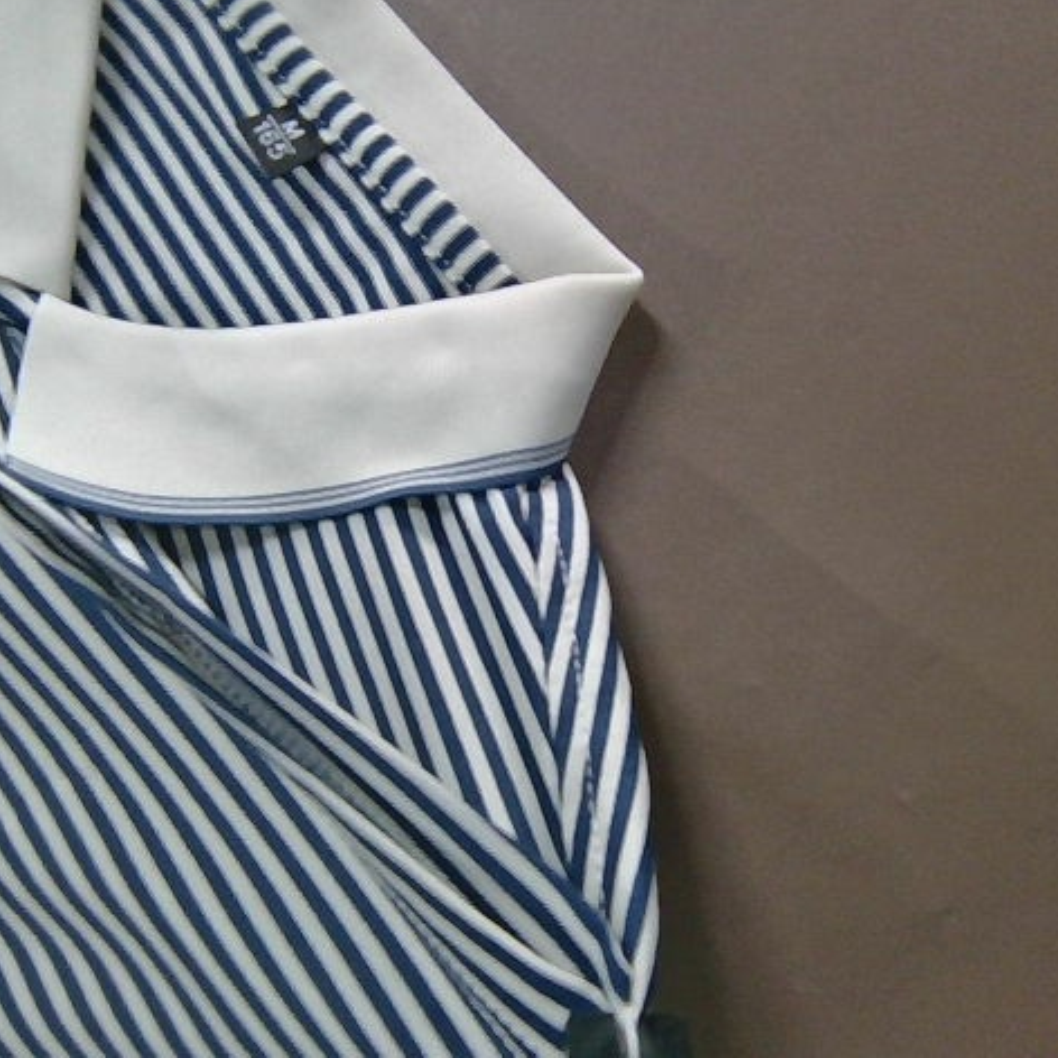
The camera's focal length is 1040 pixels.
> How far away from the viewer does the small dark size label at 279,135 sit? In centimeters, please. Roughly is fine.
Approximately 22 centimeters.
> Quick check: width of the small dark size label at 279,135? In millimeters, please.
14 millimeters, roughly.
